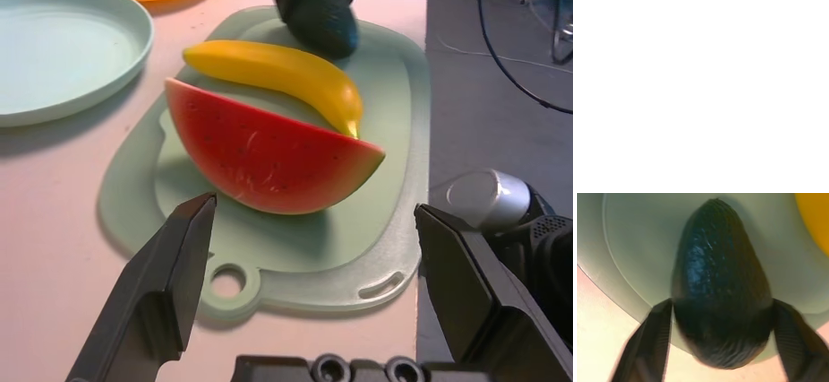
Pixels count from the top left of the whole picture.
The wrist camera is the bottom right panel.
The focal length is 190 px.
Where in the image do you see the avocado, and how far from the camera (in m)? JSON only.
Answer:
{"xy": [720, 281], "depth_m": 0.096}

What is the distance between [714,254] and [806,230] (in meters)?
0.078

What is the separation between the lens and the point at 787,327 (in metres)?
0.095

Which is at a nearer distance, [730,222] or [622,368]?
[622,368]

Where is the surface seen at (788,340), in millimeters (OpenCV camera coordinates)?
(42, 26, 93)

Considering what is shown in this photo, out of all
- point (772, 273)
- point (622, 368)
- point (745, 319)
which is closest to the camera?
point (622, 368)

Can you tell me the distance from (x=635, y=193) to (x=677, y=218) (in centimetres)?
2.9

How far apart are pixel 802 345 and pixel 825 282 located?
9.0 cm

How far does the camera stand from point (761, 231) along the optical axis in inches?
5.21

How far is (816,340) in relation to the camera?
3.13 inches

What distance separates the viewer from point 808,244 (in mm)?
137

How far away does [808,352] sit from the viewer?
7.6 centimetres

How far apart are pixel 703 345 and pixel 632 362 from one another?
0.041 m

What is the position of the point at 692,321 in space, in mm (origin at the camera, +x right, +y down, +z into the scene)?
(-5, 18, 103)

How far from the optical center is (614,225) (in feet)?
0.413

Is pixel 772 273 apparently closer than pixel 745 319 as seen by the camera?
No

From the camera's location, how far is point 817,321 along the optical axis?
16.1 cm

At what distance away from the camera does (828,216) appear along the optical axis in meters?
0.115
